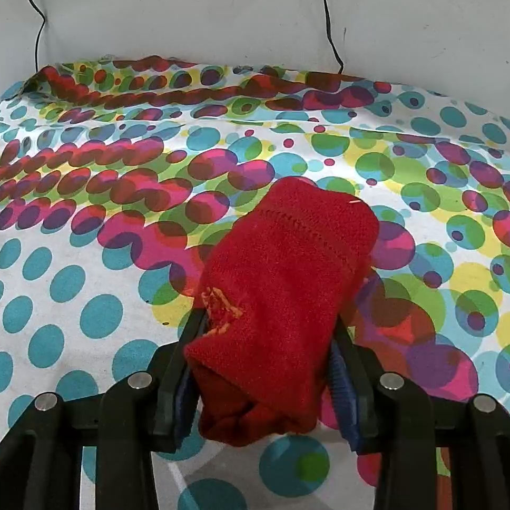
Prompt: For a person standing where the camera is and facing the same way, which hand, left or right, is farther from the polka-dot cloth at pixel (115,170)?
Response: right

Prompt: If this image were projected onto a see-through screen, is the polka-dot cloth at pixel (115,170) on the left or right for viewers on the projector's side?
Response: left

